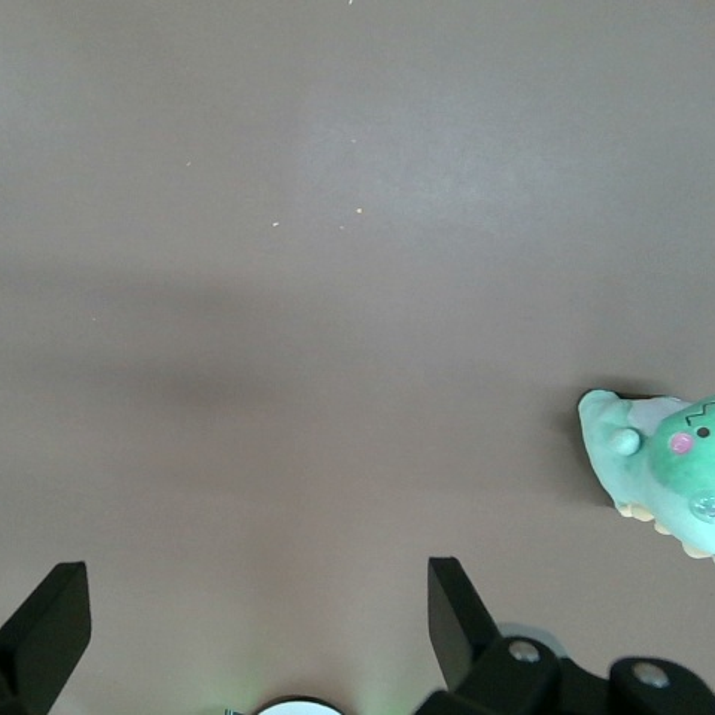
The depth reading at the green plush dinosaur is 43 centimetres.
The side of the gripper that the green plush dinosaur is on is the right.
